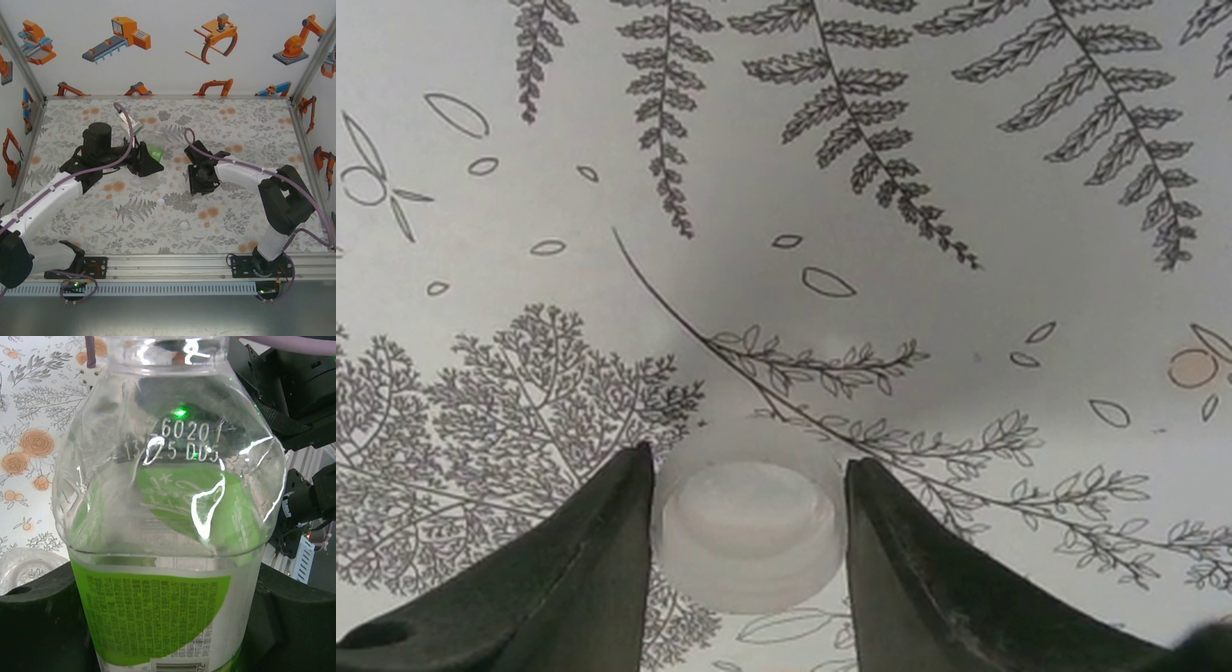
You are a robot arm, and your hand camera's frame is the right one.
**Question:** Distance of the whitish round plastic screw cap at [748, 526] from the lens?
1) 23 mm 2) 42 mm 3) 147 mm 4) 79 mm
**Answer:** 3

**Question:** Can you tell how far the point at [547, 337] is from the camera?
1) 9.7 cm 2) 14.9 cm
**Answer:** 2

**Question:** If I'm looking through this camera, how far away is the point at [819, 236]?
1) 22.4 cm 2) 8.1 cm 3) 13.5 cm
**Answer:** 3

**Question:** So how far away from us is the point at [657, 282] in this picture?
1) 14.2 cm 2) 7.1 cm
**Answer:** 1

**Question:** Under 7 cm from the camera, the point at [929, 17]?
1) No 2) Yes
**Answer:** 1

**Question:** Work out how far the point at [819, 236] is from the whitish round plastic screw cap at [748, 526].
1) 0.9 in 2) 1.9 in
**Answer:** 2

